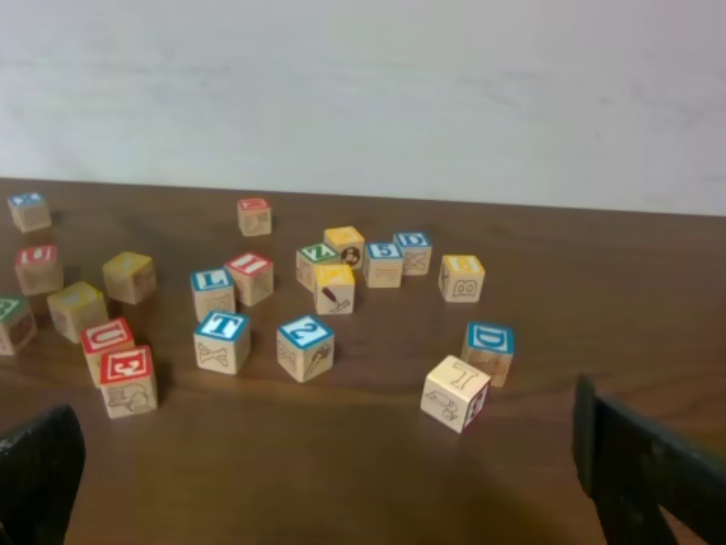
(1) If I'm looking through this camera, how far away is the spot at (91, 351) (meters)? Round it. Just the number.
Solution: 0.30
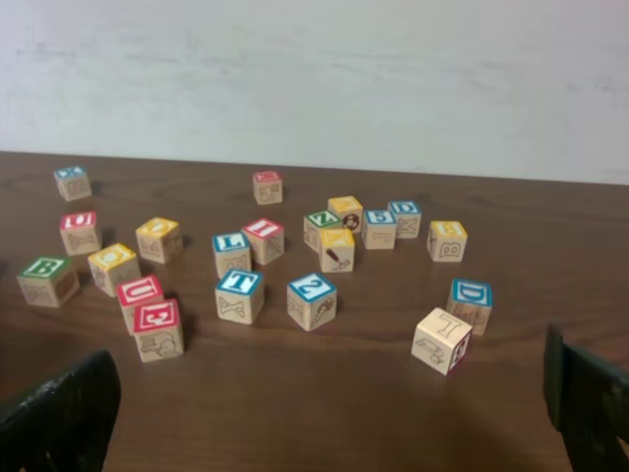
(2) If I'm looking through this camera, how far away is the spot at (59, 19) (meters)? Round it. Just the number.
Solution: 0.55
